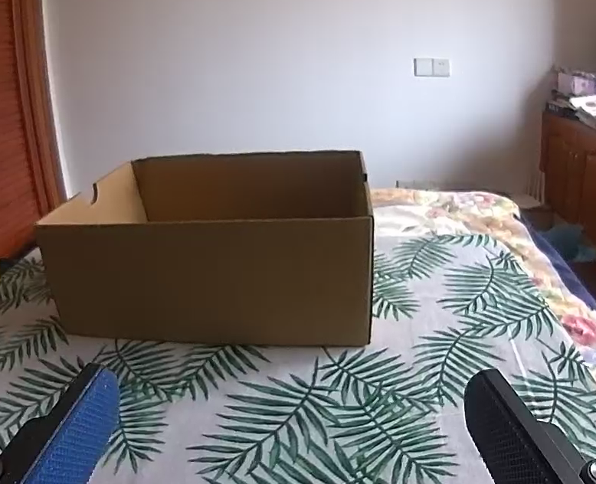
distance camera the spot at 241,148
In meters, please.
Maybe 2.280 m.

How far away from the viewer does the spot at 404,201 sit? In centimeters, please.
It's roughly 150.4 cm from the lens.

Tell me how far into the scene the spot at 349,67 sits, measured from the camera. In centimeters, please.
It's about 208.9 cm away.

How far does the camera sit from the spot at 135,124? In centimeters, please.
It's about 225.7 cm away.

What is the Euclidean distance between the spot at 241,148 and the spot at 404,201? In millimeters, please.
That's roughly 1047 mm.

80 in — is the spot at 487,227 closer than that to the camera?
Yes.

